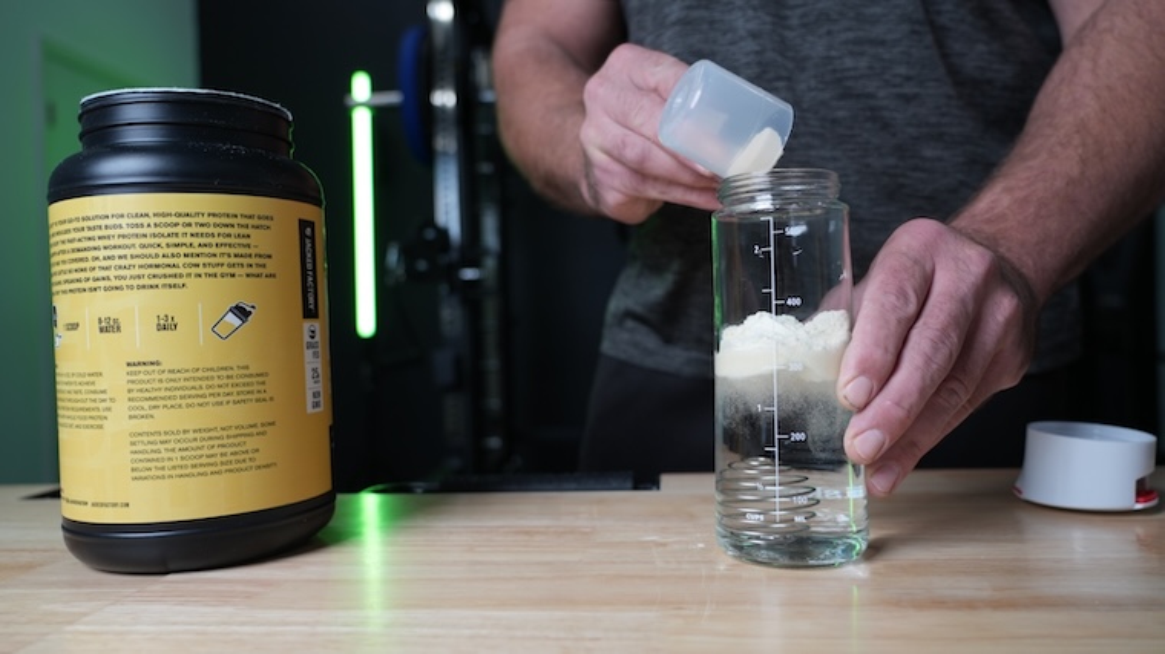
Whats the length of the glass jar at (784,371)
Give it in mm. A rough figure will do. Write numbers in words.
One hundred ninety-six millimetres

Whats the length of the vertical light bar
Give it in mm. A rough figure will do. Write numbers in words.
Five hundred thirty-five millimetres

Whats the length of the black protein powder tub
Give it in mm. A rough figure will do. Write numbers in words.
Two hundred twenty-eight millimetres

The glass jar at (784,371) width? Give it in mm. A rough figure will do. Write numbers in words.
Sixty-one millimetres

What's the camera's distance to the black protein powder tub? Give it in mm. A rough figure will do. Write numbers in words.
Five hundred seventy-nine millimetres

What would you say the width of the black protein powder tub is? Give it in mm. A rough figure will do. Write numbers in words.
One hundred twenty-seven millimetres

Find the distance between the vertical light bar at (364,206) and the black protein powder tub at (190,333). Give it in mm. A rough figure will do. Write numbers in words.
One thousand nine hundred sixteen millimetres

